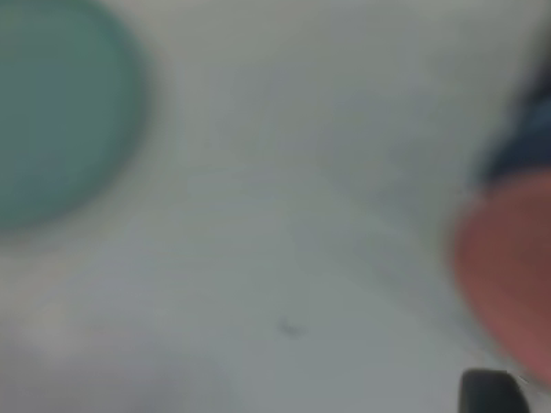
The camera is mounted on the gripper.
When the spot at (132, 157) and the spot at (452, 382) are compared by distance to the camera, the closer is the spot at (452, 382).
The distance between the lens and the spot at (398, 2) is 59cm.
Straight-line distance, the spot at (398, 2) to the spot at (273, 99): 11cm.
